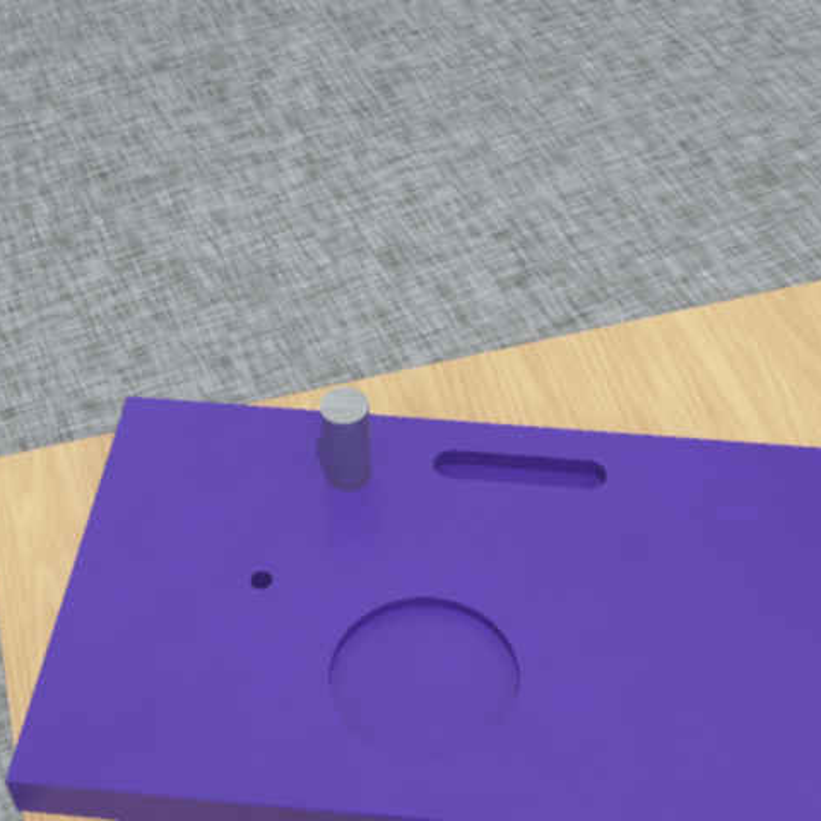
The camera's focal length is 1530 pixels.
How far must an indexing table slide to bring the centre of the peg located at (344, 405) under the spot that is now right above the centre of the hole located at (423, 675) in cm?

6.7

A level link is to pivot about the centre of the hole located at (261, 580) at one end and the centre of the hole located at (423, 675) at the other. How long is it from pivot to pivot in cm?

5.1

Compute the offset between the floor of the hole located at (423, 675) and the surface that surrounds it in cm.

0.4

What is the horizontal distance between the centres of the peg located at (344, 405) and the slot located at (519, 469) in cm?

4.6

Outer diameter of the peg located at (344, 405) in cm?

1.3

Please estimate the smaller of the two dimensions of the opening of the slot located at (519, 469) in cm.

1.0

